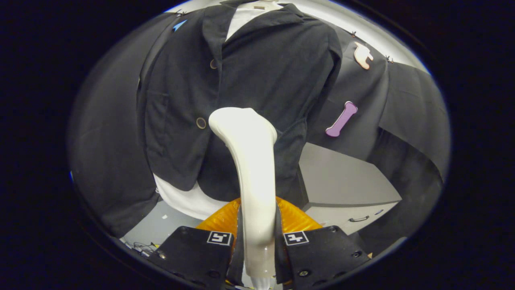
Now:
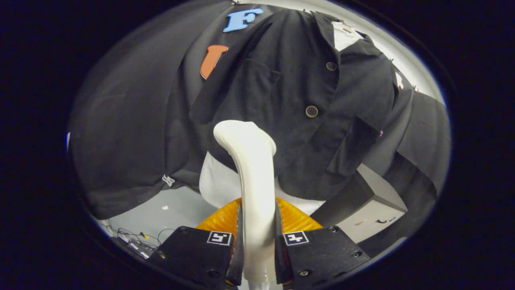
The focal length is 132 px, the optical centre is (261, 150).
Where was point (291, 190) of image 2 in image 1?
[216, 194]
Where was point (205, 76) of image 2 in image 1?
hidden
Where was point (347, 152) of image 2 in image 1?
hidden
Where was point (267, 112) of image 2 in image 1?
[169, 133]
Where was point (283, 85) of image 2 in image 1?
[173, 105]
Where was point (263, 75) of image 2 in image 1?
[159, 101]
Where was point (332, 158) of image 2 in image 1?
hidden
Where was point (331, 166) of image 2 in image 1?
hidden
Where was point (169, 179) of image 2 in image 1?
hidden
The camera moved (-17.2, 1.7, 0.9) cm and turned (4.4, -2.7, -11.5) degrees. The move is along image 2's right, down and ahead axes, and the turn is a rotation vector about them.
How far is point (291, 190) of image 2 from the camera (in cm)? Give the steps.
In image 1: (216, 194)
Lens distortion: too large to triangulate
Depth ~ 25.5 cm
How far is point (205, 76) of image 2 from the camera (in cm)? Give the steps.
In image 1: hidden, so can't triangulate
Depth ~ 59.2 cm
